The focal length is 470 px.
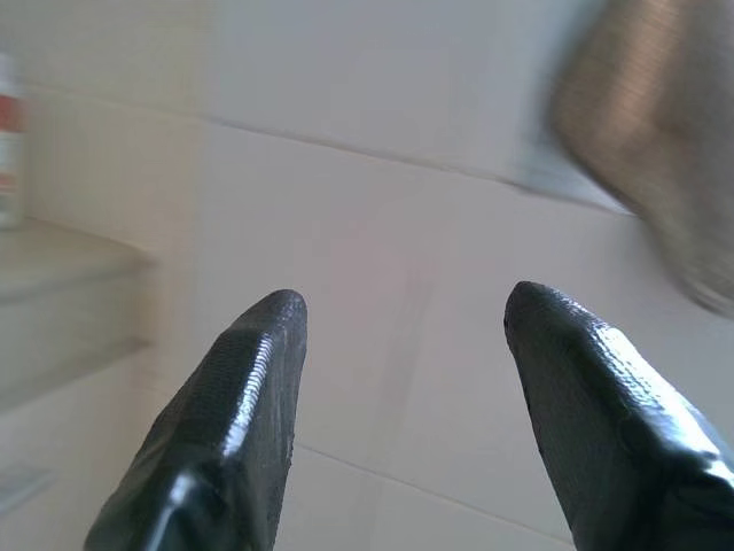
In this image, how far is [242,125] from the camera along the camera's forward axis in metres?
0.407

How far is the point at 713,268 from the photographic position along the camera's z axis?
300 millimetres

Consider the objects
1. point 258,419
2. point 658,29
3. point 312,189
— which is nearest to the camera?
point 258,419

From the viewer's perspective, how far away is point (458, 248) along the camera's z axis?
36.2 cm

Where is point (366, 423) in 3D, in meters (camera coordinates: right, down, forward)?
(-0.001, 0.133, 0.400)

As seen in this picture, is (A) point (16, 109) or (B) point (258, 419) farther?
(A) point (16, 109)

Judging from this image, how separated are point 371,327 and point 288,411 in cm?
31.1

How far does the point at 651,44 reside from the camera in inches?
12.20

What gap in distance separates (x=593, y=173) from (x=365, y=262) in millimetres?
184

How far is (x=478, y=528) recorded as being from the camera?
381mm

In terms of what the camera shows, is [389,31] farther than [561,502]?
Yes

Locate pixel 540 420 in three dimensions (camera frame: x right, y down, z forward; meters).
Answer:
(0.031, 0.027, 0.083)

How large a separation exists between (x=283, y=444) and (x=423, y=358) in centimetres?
31.1

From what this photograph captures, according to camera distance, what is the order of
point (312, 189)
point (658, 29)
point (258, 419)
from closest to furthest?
point (258, 419) → point (658, 29) → point (312, 189)

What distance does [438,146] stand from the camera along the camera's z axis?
35.9 centimetres

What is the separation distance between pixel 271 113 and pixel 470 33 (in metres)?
0.173

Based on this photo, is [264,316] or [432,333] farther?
[432,333]

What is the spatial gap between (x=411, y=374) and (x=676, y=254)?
0.211 m

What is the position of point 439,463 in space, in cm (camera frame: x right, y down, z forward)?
(6.0, 16.1, 38.4)

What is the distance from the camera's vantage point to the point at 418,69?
355 millimetres

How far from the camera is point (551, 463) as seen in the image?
7.8 cm

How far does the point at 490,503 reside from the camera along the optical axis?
374mm

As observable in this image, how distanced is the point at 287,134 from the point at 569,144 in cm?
22.4
